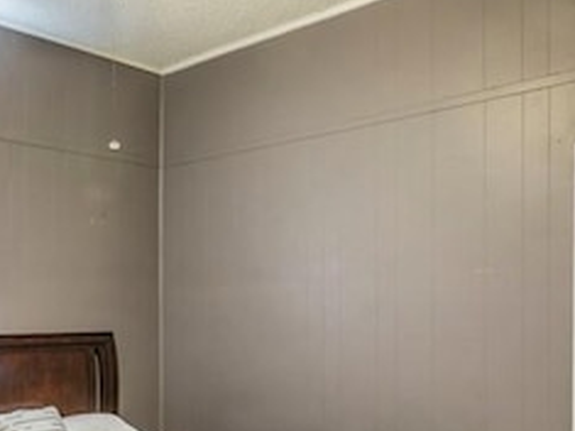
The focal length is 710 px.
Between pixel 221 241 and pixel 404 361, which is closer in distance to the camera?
pixel 404 361

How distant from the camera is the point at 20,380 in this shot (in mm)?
3563

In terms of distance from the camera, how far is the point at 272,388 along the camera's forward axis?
4.12m

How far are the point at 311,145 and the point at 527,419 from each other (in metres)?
1.73

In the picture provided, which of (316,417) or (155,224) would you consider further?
(155,224)

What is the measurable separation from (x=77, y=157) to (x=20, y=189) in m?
0.47

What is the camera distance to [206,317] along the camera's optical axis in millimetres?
4448

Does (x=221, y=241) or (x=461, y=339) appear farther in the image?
(x=221, y=241)

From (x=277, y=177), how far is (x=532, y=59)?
1341mm

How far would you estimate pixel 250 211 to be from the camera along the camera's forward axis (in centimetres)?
434

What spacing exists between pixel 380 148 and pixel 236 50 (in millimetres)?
1175

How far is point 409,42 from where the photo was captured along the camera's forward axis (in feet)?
12.8

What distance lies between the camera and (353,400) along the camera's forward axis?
385cm

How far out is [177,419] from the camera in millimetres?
4490

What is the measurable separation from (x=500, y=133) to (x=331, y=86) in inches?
36.2

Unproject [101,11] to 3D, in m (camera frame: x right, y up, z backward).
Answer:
(-1.01, 1.10, -3.85)

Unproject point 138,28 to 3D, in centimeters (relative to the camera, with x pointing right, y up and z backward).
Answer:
(-87, 107, -414)

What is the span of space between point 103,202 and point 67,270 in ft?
1.74

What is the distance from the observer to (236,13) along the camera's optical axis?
4080 mm

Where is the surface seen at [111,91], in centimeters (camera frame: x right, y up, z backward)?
(-112, 79, -449)

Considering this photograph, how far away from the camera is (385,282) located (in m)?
3.84
